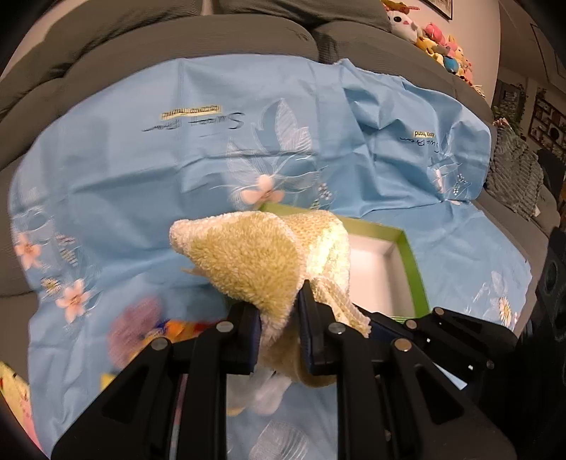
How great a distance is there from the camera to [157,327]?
245mm

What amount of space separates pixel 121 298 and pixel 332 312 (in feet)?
1.300

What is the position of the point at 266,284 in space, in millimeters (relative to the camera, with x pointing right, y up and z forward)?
(-8, -24, 96)

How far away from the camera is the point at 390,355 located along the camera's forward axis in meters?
0.062

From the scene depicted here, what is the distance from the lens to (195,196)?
1.090ft

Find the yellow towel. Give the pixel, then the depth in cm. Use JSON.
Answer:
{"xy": [261, 262], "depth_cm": 9.8}

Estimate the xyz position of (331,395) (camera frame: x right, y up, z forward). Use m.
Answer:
(0.063, -0.214, 0.218)

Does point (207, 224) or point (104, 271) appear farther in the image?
point (104, 271)

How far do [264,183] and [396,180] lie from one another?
1.218ft

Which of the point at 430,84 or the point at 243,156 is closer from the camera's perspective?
the point at 243,156

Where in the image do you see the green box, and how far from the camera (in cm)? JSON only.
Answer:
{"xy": [412, 262], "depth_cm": 30.5}

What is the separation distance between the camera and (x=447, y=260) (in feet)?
1.285

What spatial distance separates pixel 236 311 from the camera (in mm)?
89

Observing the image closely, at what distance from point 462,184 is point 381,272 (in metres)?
0.517

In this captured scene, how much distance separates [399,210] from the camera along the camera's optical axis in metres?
0.528

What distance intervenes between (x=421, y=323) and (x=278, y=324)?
8.5cm

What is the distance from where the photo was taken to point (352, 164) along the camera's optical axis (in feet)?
1.511

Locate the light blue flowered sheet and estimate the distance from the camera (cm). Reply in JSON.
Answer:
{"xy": [148, 170], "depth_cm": 29.1}

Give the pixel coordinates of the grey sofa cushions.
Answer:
(177, 38)

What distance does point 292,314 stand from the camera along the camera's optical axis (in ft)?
0.322

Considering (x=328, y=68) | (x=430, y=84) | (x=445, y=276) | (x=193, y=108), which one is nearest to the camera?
(x=193, y=108)
